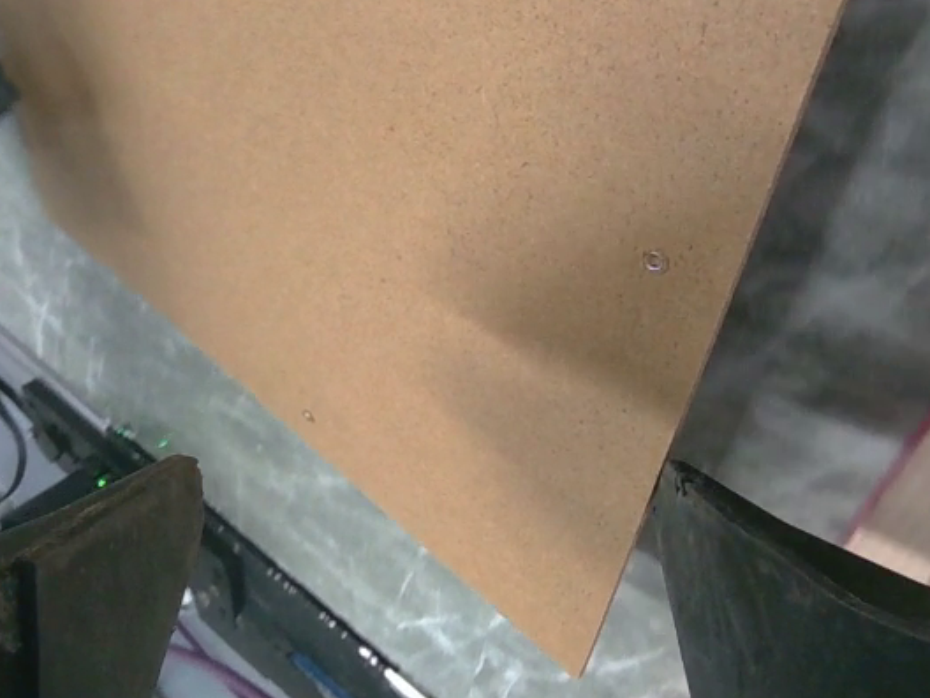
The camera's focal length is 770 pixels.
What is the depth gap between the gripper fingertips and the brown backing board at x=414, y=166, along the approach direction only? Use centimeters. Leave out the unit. 5
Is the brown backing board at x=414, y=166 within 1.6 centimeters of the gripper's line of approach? No.
